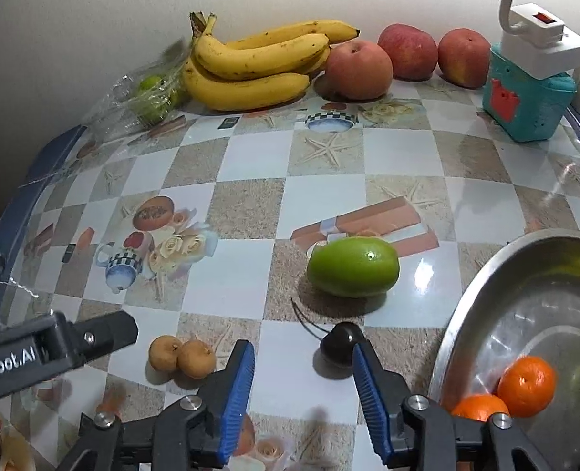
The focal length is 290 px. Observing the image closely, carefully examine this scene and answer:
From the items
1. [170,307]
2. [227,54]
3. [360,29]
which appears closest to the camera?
[170,307]

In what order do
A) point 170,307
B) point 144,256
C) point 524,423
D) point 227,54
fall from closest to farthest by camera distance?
point 524,423 → point 170,307 → point 144,256 → point 227,54

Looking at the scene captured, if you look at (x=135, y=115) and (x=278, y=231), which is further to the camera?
(x=135, y=115)

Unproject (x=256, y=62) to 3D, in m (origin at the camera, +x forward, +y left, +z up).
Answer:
(0.276, 0.037, 0.188)

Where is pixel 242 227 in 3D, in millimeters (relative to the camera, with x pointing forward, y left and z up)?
(230, 38, 7)

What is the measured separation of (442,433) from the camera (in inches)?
2.09

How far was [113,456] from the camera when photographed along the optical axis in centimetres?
4.7

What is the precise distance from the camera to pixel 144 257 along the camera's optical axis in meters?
0.239

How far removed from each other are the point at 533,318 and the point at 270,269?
19.2 cm

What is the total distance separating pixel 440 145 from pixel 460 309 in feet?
0.539

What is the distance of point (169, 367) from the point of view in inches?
6.54

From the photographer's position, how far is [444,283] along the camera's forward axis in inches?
6.75

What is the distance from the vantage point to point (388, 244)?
164mm

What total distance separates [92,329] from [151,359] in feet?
0.241

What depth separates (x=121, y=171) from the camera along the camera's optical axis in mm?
322

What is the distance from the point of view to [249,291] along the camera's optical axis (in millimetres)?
199

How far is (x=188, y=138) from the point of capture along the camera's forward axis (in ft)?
1.033

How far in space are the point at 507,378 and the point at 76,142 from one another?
0.691 meters

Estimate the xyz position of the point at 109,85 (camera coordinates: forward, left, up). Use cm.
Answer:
(43.6, 34.8, 30.4)

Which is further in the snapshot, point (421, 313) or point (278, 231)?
point (278, 231)

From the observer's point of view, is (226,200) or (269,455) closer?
(269,455)

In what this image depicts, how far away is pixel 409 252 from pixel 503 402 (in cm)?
11.6
